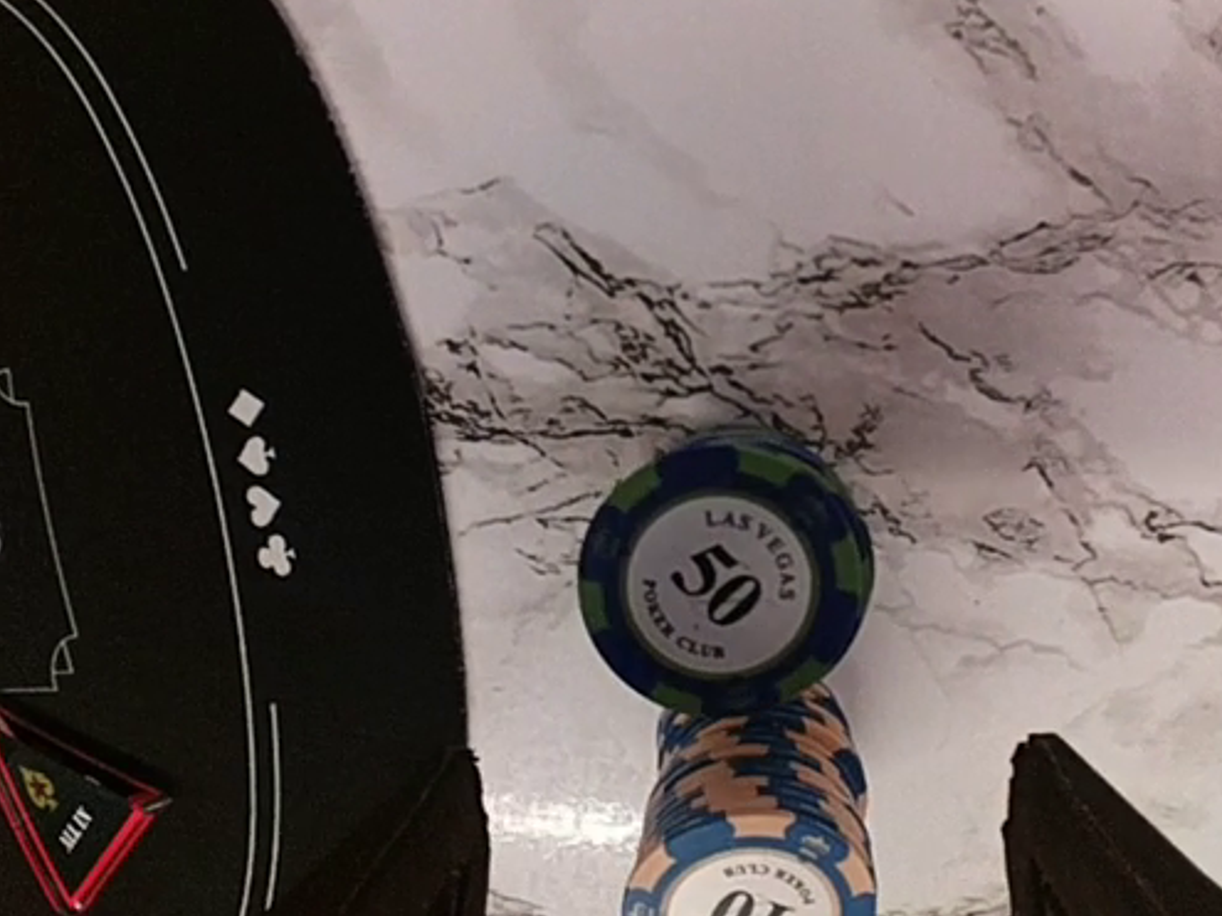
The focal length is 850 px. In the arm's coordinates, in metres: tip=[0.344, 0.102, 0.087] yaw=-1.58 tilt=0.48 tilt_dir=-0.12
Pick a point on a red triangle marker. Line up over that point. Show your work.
Red triangle marker: pixel (77, 813)
Where the gripper would land: (738, 725)
Error right in the picture ≈ -0.168 m
Error up in the picture ≈ -0.061 m
Picture right, in the arm's axes = (cos(yaw), sin(yaw)) = (cos(-1.58), sin(-1.58)) = (-0.009, -1.000)
Picture up, in the arm's axes = (-sin(yaw), cos(yaw)) = (1.000, -0.009)
Move = error right × picture right + error up × picture up = -0.168 × (-0.009, -1.000) + (-0.061) × (1.000, -0.009) = (-0.059, 0.169) m
Goal = tip + move = (0.344, 0.102) + (-0.059, 0.169) = (0.285, 0.271) m
Length of the move = √((-0.059)² + 0.169²) = 0.179 m
Lined up to begin with (within 0.02 m)? 0.179 ≥ 0.02, so no
